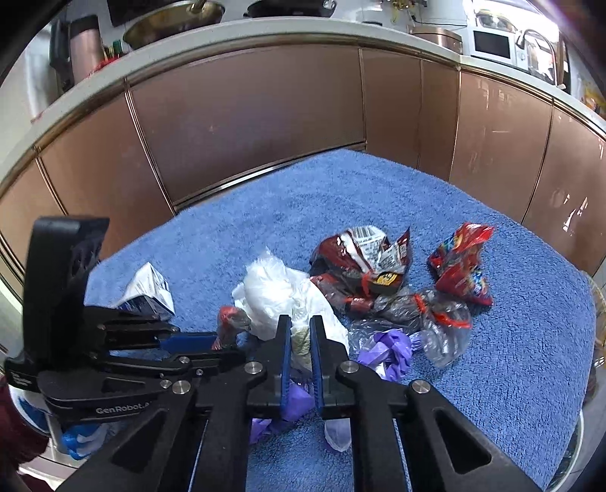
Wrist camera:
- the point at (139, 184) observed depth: 40 cm
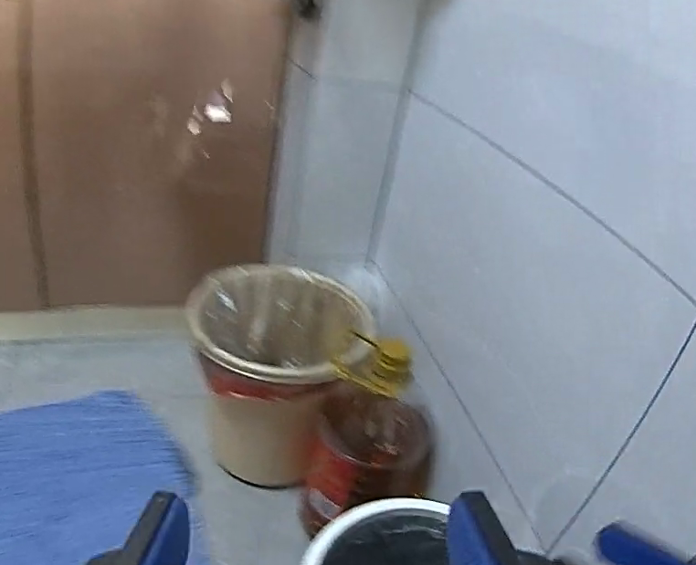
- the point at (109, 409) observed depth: 34 cm
